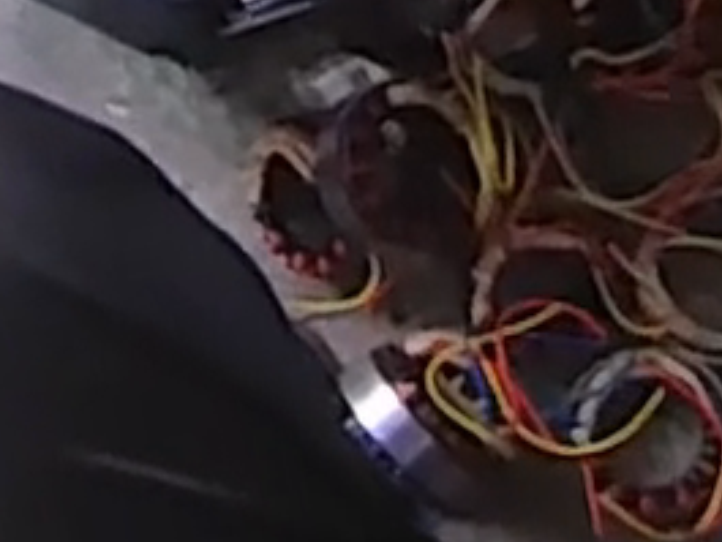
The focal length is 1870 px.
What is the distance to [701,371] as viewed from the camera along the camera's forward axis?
3.094 feet

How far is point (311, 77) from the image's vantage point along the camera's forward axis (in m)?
1.05

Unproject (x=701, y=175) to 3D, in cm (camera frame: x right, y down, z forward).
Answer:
(17.6, -5.0, 96.1)

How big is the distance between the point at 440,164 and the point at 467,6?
8.3 centimetres

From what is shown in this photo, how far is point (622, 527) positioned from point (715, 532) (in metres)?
0.05

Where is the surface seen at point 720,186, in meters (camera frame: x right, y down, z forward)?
(0.187, -0.044, 0.961)

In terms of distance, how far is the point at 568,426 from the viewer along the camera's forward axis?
96.5 centimetres

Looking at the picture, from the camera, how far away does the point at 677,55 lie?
90.9 centimetres

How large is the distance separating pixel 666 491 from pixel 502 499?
0.299 ft

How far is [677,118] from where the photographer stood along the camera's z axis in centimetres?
94.5

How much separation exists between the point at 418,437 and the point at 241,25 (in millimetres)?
259

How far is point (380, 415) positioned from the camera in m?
0.90

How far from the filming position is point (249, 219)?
39.86 inches

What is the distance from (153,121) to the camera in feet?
3.47

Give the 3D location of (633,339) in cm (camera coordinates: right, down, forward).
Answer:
(13.8, 3.5, 94.1)

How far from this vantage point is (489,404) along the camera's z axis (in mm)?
960

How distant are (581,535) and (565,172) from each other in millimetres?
184
